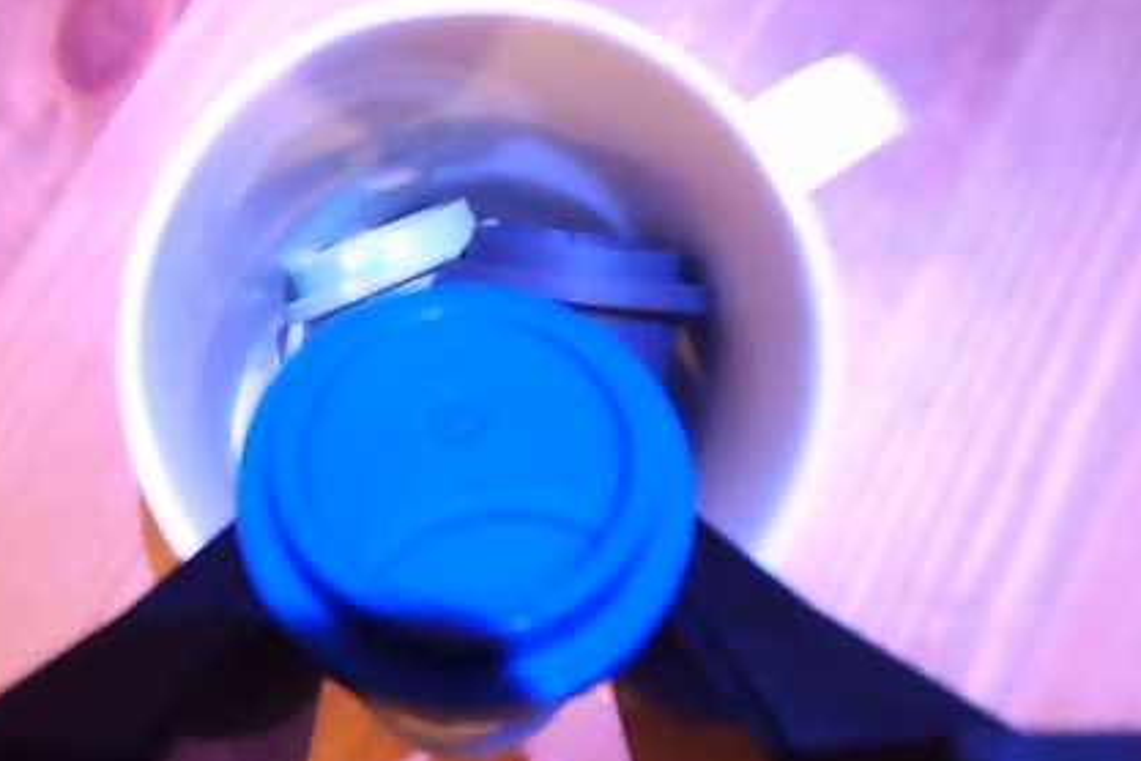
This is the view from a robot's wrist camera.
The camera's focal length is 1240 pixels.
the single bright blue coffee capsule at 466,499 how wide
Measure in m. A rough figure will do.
0.03 m
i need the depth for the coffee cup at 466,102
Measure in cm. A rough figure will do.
18 cm
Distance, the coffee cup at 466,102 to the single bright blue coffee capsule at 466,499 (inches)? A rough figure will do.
4 in
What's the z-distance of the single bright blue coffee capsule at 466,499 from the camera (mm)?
81 mm
